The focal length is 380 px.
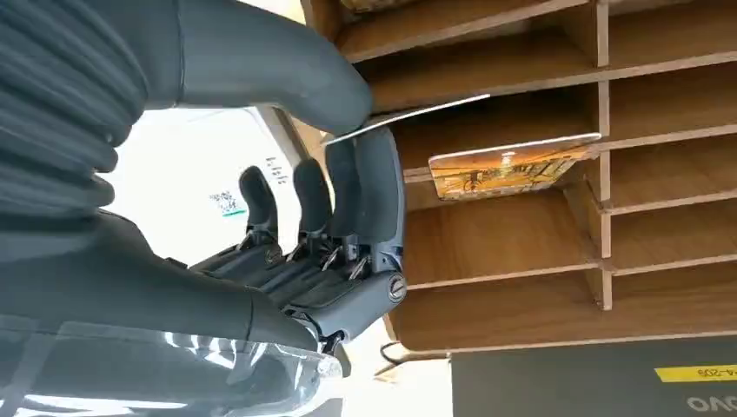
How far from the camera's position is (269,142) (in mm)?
240

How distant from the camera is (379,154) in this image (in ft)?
0.441

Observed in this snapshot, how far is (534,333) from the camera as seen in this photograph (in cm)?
17.4

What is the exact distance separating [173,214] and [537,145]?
0.274 m

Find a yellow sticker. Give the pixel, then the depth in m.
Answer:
(696,374), 0.257 m

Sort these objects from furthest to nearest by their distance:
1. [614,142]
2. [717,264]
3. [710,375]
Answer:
[710,375] > [717,264] > [614,142]

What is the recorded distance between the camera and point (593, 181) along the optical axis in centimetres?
15.7

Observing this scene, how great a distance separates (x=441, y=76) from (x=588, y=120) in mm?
62

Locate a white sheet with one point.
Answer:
(209,174)

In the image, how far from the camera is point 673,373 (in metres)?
0.262

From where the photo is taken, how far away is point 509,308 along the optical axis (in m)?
0.187

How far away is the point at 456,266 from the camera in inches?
7.01

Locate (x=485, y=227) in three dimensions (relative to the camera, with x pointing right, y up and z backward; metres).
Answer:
(0.059, -0.008, -0.192)

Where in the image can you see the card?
(408,117)

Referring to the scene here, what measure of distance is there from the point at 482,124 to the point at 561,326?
0.100m

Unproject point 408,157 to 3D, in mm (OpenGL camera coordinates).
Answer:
(17, 23, -163)

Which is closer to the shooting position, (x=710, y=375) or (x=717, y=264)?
(x=717, y=264)

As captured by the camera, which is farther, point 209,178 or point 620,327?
point 209,178

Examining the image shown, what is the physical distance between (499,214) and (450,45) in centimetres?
8.8

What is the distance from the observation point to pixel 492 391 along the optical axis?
0.936 ft
